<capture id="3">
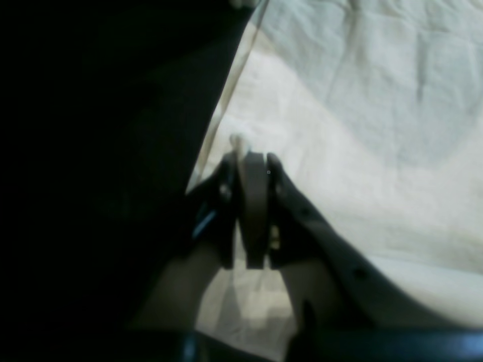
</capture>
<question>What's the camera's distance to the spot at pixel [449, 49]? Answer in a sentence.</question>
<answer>Measured from the camera, the spot at pixel [449, 49] is 19.6 cm away.</answer>
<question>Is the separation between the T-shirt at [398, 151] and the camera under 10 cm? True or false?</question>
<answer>false</answer>
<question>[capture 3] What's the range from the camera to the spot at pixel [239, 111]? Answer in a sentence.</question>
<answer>The camera is separated from the spot at pixel [239, 111] by 19.7 cm.</answer>
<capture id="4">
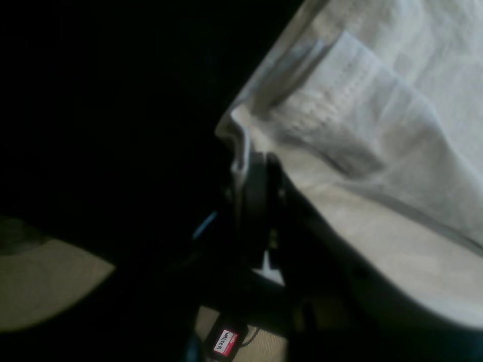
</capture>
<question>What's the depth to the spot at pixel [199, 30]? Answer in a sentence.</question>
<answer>The spot at pixel [199, 30] is at a depth of 11.5 cm.</answer>
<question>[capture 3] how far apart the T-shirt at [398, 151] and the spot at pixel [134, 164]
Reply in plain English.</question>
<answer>Straight-line distance, the T-shirt at [398, 151] to the spot at pixel [134, 164]: 18.5 cm.</answer>
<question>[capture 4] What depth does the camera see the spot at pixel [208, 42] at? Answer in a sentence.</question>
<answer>The spot at pixel [208, 42] lies at roughly 11.7 cm from the camera.</answer>
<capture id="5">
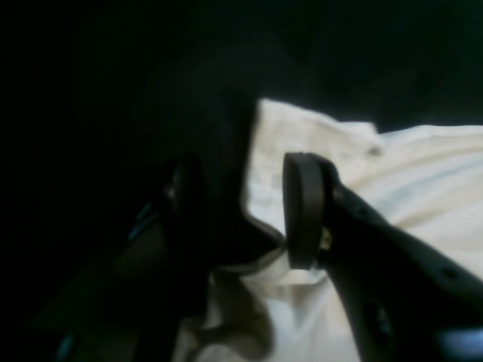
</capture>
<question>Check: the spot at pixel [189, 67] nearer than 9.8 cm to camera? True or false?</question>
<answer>false</answer>
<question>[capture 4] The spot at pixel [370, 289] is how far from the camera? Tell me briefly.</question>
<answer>The depth of the spot at pixel [370, 289] is 5.8 cm.</answer>
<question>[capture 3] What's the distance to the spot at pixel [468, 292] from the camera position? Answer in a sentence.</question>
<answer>As far as I can tell, the spot at pixel [468, 292] is 16.3 cm from the camera.</answer>
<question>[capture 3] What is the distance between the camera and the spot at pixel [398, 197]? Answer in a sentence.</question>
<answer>The distance between the lens and the spot at pixel [398, 197] is 17.7 cm.</answer>
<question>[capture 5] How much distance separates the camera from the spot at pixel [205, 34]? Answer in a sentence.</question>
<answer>The range from the camera to the spot at pixel [205, 34] is 14.0 cm.</answer>
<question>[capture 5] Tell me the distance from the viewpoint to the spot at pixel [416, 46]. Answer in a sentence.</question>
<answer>The camera sees the spot at pixel [416, 46] at a depth of 17.9 cm.</answer>
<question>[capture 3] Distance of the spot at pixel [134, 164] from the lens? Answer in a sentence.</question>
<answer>The range from the camera to the spot at pixel [134, 164] is 19.6 cm.</answer>
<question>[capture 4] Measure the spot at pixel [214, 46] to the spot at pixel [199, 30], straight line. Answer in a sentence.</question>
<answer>Taking depth into account, the spot at pixel [214, 46] and the spot at pixel [199, 30] are 0.8 cm apart.</answer>
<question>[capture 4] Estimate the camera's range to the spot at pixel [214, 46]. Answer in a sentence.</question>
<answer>Along the camera's viewing axis, the spot at pixel [214, 46] is 11.7 cm out.</answer>
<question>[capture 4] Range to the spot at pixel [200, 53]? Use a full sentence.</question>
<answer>The distance from the camera to the spot at pixel [200, 53] comes out to 11.7 cm.</answer>
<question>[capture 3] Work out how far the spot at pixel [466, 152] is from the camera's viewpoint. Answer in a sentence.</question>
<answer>Relative to the camera, the spot at pixel [466, 152] sits at a depth of 18.0 cm.</answer>
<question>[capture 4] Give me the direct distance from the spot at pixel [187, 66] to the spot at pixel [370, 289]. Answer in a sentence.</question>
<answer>The spot at pixel [370, 289] lies at a distance from the spot at pixel [187, 66] of about 10.6 cm.</answer>
